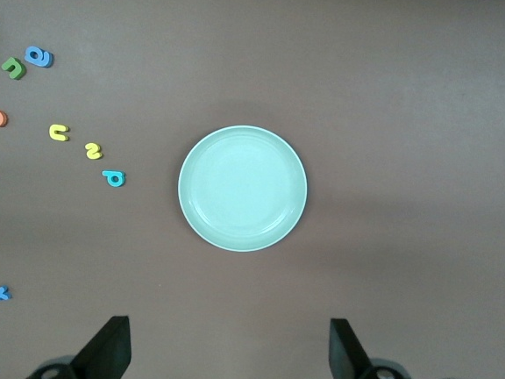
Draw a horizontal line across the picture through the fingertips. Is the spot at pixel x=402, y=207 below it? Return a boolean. false
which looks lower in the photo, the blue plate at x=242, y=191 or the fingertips the fingertips
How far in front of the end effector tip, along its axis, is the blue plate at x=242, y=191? 38.5 centimetres
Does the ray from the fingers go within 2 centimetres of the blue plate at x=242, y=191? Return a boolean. false
